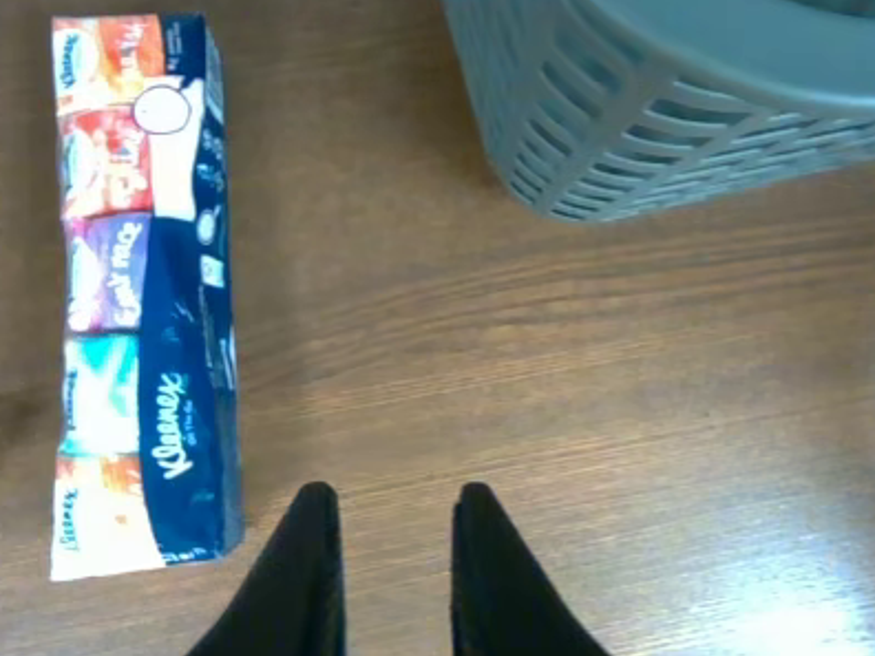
(1) Work out whether, in its camera frame, the gripper shifts up or down to point straight at the basket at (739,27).
A. up
B. down
Solution: A
(2) How far is the basket laterally from where the fingertips are?
A. left by 0.051 metres
B. right by 0.051 metres
Solution: B
(3) Suppose you drive the end effector forward by 0.08 metres. Would you still come up short of the basket?
A. Yes
B. No
Solution: B
